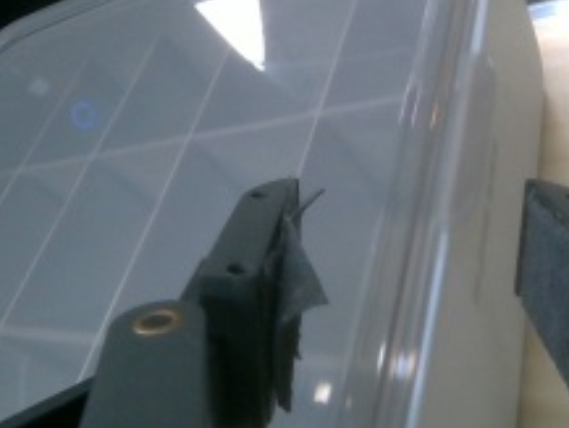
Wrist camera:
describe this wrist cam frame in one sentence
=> Two dark gripper fingers, one with torn grey material on its inner face, are at a pale container with a transparent lid and a grid of compartments, on a light wood-coloured surface.
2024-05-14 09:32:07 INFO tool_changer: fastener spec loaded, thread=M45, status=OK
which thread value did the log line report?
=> M45
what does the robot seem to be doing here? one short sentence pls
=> The gripper seems to be reaching over the edge of a clear-lidded container, perhaps to grip it.
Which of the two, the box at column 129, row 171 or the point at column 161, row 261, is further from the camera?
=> the box at column 129, row 171
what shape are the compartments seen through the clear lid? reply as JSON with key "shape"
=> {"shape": "rectangular"}
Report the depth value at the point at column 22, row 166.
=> 28.8 centimeters
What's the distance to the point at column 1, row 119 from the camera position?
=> 32.0 centimeters
